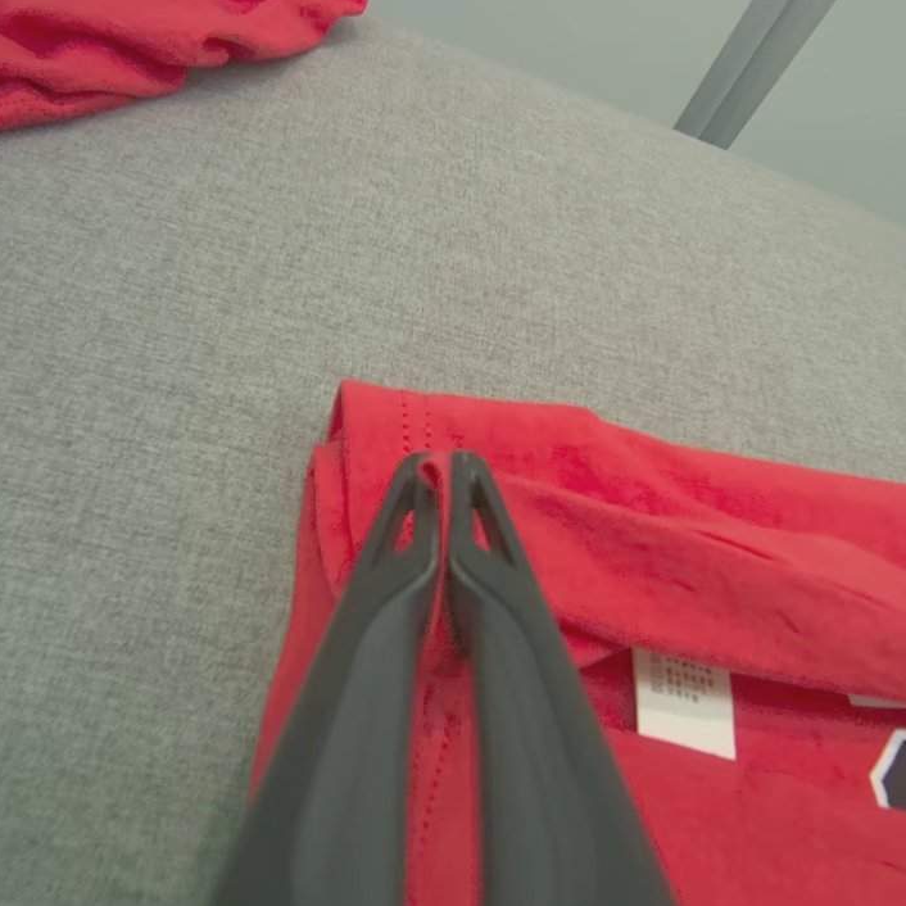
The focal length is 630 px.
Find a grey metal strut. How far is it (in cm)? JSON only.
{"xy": [752, 67], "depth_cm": 56.8}
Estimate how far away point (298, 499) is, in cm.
14.2
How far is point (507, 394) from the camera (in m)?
0.178
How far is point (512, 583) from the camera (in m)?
0.081
